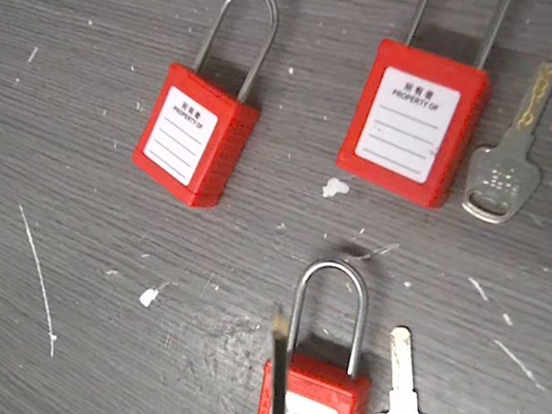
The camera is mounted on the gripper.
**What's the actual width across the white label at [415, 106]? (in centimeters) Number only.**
2.7

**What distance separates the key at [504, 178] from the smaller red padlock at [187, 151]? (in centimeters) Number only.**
12.3

